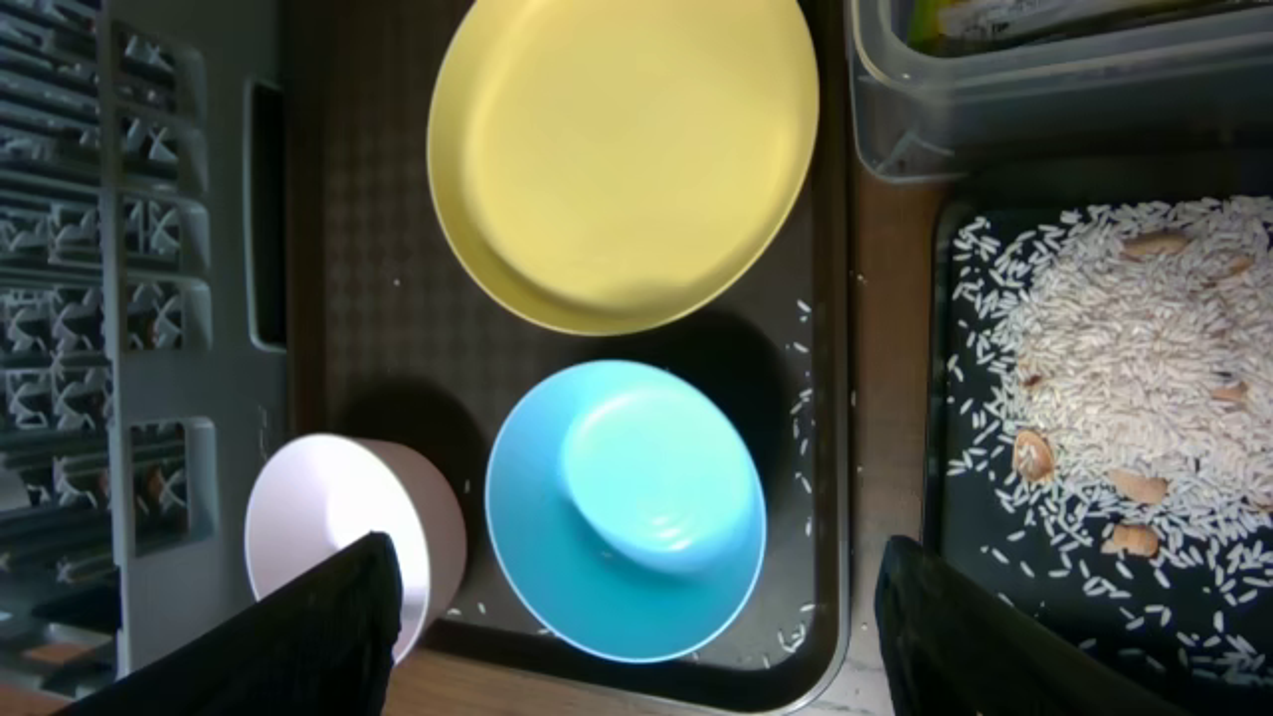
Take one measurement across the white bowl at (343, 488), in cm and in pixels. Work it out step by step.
Real size ≈ 11.7 cm
Edge pixels: (253, 487), (458, 580)
Apparent size = √((458 − 253)² + (580 − 487)²) = 225 px
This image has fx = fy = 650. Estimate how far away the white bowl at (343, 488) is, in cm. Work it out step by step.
Depth = focal length × real size ÷ apparent size = 650 × 11.7 ÷ 225 = 33.8 cm
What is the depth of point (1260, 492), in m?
0.215
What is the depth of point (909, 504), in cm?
25.8
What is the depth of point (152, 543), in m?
0.303
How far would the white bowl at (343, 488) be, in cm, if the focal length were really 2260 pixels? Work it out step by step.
Depth = focal length × real size ÷ apparent size = 2260 × 11.7 ÷ 225 = 117.5 cm
